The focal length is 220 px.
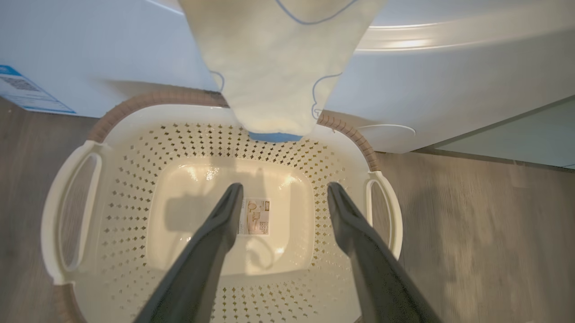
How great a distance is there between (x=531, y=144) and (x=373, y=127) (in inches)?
11.23

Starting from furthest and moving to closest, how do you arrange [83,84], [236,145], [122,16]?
[236,145] > [83,84] > [122,16]

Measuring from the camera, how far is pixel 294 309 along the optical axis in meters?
0.250

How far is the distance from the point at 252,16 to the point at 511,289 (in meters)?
0.729

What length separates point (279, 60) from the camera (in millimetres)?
151

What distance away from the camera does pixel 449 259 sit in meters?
0.430

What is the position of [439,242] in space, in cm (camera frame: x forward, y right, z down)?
(43.2, 30.3, 17.5)

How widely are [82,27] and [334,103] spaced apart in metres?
0.213

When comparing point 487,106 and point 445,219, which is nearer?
point 487,106

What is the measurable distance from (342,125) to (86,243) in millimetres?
271

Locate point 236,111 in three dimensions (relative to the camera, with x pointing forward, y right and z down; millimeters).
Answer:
(210, -48, -42)

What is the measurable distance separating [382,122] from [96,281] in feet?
1.121

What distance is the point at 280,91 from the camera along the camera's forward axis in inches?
7.30

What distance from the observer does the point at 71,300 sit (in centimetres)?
15.9

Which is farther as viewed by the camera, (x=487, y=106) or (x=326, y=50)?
(x=487, y=106)

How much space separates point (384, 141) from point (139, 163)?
1.113 ft

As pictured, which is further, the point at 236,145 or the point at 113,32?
the point at 236,145

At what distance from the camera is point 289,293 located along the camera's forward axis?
0.287 meters

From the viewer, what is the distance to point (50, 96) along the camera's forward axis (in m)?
0.236

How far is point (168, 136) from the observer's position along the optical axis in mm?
266

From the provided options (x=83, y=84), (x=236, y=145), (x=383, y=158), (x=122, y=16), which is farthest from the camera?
(x=383, y=158)

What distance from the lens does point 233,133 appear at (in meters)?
0.282

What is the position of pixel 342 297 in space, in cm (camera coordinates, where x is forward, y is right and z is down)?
(24.3, 6.2, 15.9)
